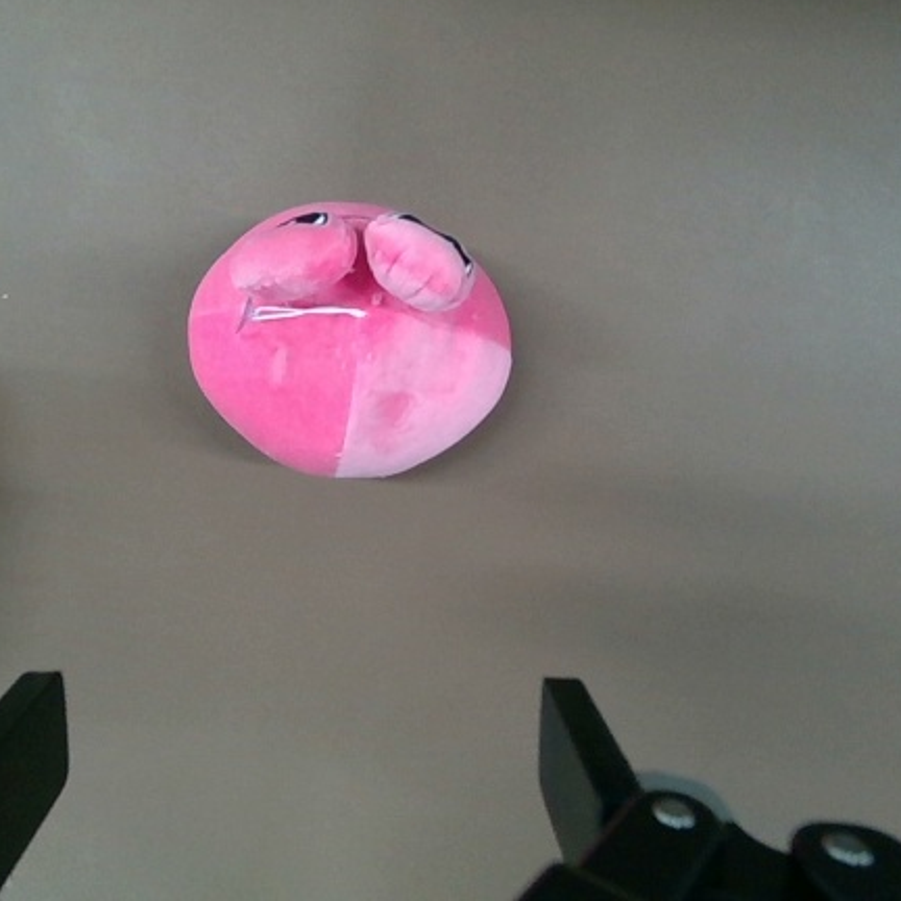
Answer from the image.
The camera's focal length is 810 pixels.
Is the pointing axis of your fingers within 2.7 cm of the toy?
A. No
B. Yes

A.

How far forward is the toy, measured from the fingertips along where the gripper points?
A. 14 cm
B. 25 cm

B.

